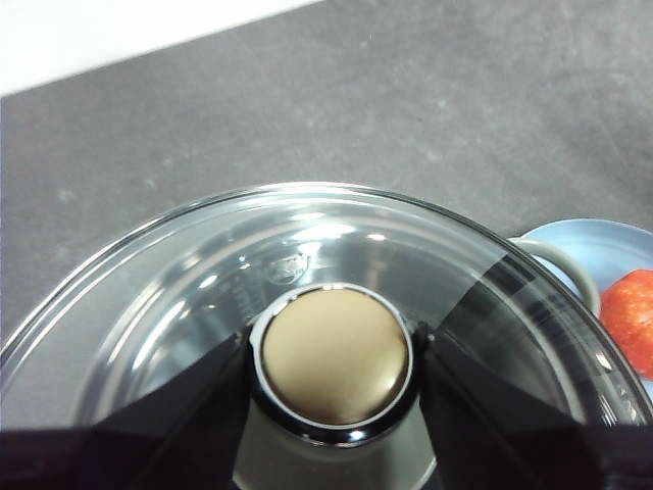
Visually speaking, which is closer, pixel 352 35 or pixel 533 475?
pixel 533 475

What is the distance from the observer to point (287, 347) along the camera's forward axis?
0.11 metres

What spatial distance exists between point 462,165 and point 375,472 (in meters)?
0.41

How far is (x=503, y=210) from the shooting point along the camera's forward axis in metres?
0.44

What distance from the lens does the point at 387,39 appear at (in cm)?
61.4

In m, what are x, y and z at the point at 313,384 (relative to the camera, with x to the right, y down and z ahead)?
(-0.005, 0.031, 0.103)

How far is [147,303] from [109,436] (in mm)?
118

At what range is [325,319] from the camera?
112 millimetres

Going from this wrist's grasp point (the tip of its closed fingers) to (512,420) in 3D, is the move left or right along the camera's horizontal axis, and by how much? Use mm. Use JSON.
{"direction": "right", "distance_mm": 31}

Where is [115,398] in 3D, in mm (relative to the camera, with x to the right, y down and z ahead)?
(-74, 52, 158)

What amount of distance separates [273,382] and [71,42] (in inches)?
23.23

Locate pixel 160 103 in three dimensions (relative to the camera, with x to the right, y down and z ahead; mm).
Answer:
(-201, -164, 539)

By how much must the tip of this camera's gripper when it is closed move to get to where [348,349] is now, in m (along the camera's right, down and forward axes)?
(0.003, -0.003, -0.025)

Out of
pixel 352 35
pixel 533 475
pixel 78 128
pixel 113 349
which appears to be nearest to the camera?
pixel 533 475

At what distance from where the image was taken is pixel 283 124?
0.52m

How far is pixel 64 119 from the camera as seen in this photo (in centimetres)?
52.5

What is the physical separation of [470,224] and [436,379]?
96mm

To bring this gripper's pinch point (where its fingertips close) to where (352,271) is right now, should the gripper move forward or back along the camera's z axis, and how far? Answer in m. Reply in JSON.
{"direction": "forward", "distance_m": 0.055}

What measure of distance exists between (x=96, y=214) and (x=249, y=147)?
0.16 metres

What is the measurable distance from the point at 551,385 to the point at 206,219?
14.0 cm

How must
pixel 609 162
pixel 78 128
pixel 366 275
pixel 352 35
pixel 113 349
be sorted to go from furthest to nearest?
pixel 352 35 > pixel 78 128 > pixel 609 162 > pixel 366 275 > pixel 113 349

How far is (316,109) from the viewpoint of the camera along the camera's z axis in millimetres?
531

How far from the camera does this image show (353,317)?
0.11 metres

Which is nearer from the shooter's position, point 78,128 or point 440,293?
point 440,293

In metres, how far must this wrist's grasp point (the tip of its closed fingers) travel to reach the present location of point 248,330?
0.03

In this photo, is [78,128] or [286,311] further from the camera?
[78,128]

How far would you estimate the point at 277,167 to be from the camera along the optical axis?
47.7cm
